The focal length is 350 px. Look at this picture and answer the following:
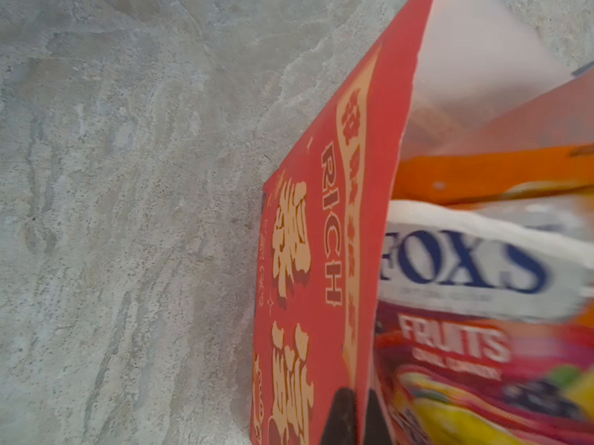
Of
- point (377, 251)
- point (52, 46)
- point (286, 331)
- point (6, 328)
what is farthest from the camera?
point (52, 46)

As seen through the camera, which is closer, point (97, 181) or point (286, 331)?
point (286, 331)

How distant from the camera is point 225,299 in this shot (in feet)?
1.069

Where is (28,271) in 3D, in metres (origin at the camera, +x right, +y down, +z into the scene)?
(-0.190, 0.032, 0.298)

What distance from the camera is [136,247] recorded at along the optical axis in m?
0.316

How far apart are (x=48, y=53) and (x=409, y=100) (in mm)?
342

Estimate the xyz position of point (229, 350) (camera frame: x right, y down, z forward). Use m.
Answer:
(-0.054, 0.101, 0.321)

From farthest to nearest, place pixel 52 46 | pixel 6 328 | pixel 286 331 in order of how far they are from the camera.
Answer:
pixel 52 46, pixel 6 328, pixel 286 331

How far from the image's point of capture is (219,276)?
1.073 feet

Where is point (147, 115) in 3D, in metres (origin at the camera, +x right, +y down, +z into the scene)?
(-0.126, -0.088, 0.331)

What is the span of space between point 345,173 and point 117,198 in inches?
10.39

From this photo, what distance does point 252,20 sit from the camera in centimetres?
36.7

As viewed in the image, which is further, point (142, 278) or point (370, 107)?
point (142, 278)

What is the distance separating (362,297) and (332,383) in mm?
32

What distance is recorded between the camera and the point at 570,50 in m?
0.502

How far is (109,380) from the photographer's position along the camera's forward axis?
0.985ft

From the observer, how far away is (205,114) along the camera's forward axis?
1.126 feet

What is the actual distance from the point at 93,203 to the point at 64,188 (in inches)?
0.86

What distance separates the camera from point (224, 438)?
31.2cm

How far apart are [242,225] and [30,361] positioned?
0.168 m

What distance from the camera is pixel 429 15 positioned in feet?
0.287

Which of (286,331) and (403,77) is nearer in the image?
(403,77)

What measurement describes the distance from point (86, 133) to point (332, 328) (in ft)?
0.966
